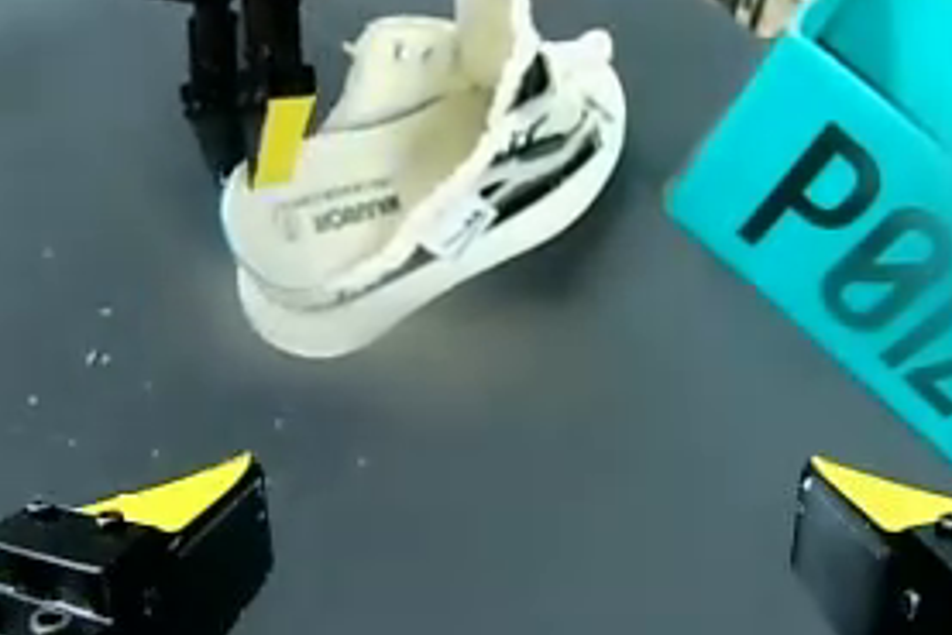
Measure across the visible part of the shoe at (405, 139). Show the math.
Actual size ≈ 12.7 cm
Endpoints: (351, 48), (483, 269)
Size in pixels = √((483 - 351)² + (269 - 48)²) = 257 px
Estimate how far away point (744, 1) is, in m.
1.772
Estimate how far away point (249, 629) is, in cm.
24.5
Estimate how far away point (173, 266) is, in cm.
33.0
